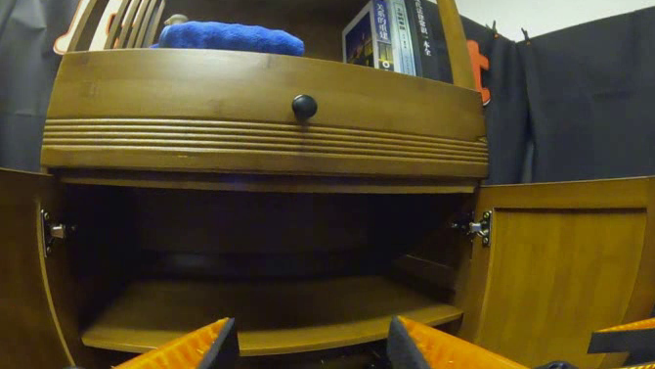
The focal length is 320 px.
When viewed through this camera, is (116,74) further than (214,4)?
No

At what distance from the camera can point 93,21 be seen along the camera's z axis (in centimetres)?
26.2

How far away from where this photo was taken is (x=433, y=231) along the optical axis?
0.470 meters

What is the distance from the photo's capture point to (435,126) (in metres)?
0.354

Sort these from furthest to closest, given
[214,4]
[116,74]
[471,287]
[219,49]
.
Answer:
[214,4]
[471,287]
[219,49]
[116,74]

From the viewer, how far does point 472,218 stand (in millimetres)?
383

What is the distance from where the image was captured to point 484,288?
35.2cm

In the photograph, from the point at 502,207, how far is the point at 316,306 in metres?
0.310

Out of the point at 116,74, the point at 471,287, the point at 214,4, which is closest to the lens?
the point at 116,74

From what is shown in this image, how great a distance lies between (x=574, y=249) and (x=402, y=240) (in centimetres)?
34.5

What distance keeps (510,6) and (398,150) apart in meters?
1.482

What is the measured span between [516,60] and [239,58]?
1195 mm

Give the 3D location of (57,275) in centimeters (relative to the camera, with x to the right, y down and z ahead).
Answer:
(-28.3, 11.2, 22.4)

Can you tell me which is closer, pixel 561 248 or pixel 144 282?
pixel 561 248

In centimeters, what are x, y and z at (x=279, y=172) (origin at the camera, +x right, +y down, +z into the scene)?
(-4.6, -1.3, 29.4)

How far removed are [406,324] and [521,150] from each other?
3.694 ft

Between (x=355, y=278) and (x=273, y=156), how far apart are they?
404mm

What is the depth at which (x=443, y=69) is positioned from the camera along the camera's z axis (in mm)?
477

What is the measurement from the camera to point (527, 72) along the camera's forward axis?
0.985m

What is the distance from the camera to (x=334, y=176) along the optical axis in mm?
320

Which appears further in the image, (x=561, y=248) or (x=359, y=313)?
(x=359, y=313)

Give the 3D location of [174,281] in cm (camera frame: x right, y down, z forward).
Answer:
(-28.3, 20.7, 50.9)

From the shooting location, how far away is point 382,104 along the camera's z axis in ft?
1.097
